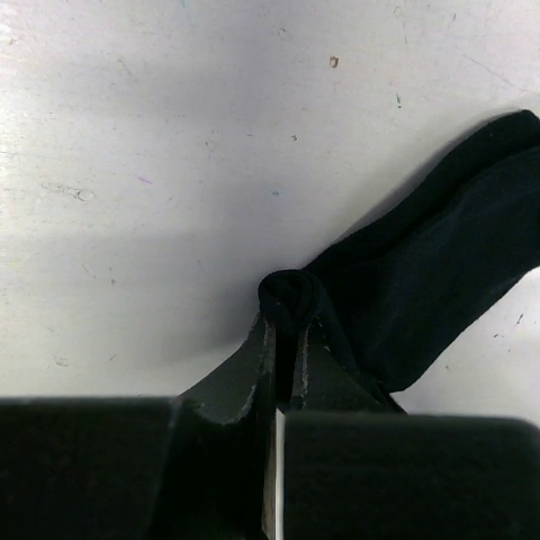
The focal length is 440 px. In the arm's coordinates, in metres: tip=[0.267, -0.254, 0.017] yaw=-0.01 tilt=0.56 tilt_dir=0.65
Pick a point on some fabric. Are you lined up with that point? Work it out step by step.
Fabric: at (516, 194)
Spot straight below the gripper: (281, 308)
Offset right in the picture ≈ 0.092 m
Offset up in the picture ≈ 0.032 m
Picture right, in the arm's axes = (cos(yaw), sin(yaw)) = (cos(-0.01), sin(-0.01)) = (1.000, -0.010)
Picture up, in the arm's axes = (-sin(yaw), cos(yaw)) = (0.010, 1.000)
Move = offset right * picture right + offset up * picture up = 0.092 * (1.000, -0.010) + 0.032 * (0.010, 1.000) = (0.092, 0.031) m
New position = tip + move = (0.267, -0.254) + (0.092, 0.031) = (0.359, -0.223) m
Distance to move = sqrt(0.092^2 + 0.031^2) = 0.097 m
Lined up (within 0.02 m)? 0.097 >= 0.02, so no
